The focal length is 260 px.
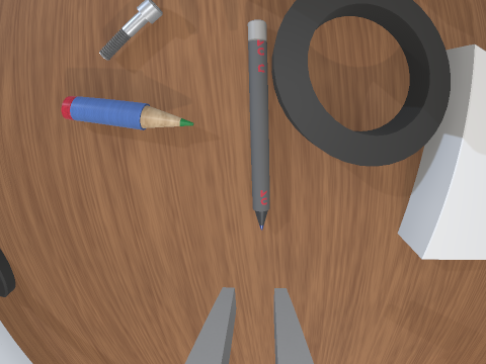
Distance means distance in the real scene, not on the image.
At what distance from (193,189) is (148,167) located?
1.34 inches

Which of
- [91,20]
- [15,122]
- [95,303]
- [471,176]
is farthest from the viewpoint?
[95,303]

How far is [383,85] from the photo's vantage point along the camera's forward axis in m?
0.140

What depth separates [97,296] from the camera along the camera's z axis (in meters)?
0.208

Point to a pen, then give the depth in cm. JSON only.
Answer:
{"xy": [259, 117], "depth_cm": 14.2}

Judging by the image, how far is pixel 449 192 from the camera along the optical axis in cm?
11.8

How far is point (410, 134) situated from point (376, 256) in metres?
0.099

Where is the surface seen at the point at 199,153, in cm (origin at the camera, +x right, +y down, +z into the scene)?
(-2.7, -1.8, 16.1)

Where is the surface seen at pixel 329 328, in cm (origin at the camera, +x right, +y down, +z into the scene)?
(7.7, 13.4, 20.0)

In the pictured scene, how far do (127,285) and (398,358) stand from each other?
31.0 cm

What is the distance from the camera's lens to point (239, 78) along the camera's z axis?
146 mm

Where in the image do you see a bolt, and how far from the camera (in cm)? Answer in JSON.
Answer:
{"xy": [132, 27], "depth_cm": 12.8}

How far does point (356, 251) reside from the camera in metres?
0.175

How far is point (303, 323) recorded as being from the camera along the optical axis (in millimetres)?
199

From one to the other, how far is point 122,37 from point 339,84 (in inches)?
5.43

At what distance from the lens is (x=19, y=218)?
0.624 ft

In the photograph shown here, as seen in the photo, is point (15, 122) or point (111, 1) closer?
point (111, 1)

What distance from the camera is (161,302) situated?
0.201 metres

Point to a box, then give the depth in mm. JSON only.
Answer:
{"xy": [472, 160], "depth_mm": 111}

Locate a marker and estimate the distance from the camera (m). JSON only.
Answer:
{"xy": [118, 113], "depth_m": 0.140}
